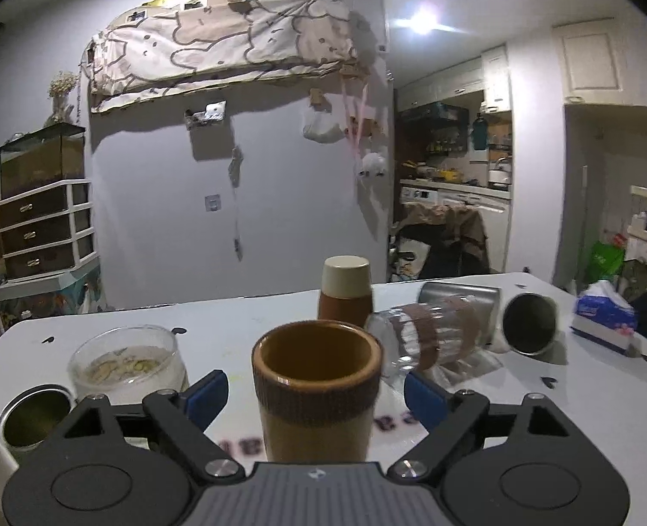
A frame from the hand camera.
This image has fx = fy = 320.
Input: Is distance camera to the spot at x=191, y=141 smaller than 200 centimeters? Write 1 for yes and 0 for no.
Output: 1
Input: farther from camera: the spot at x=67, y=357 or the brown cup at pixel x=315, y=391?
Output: The spot at x=67, y=357 is the farther one.
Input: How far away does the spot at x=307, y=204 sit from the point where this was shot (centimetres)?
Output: Close to 112.6 centimeters.
